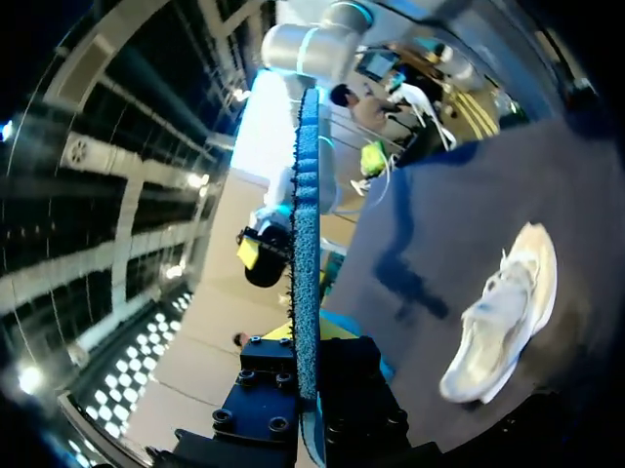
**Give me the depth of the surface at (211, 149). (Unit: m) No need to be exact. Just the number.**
5.2

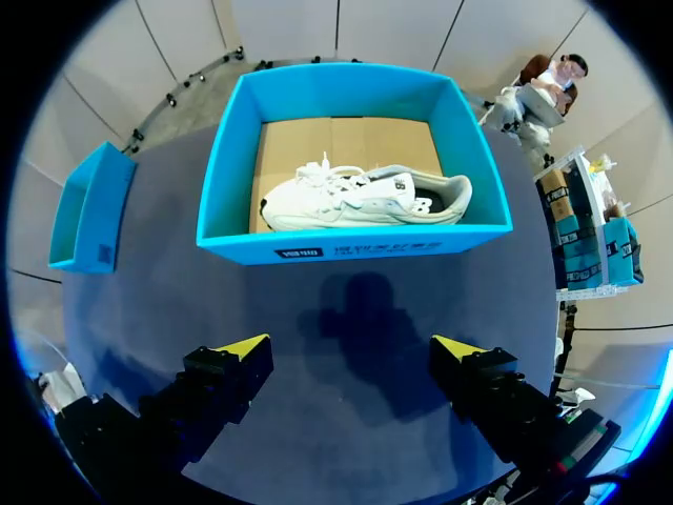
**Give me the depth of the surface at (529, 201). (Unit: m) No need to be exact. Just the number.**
0.4

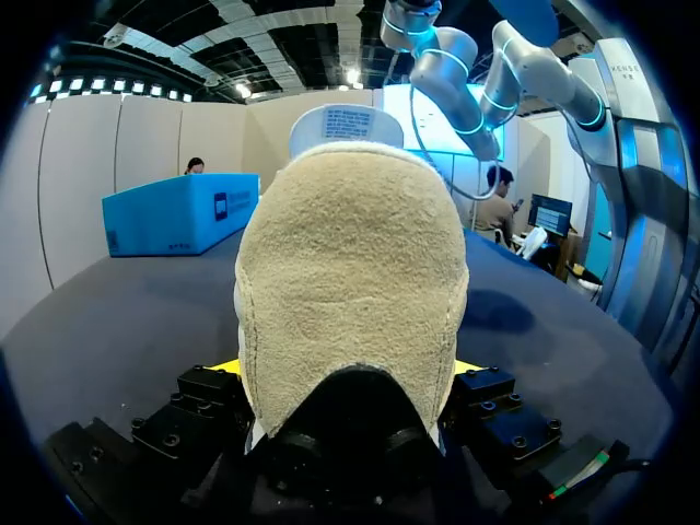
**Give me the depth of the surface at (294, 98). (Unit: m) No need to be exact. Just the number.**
2.0

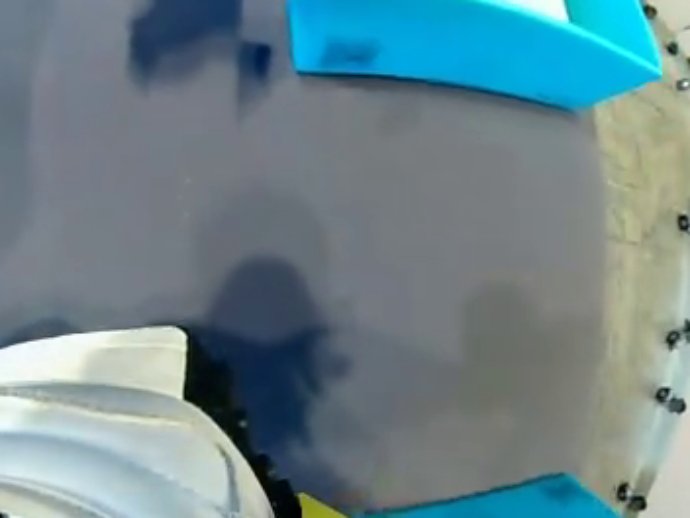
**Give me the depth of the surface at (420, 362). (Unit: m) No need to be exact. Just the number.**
0.4

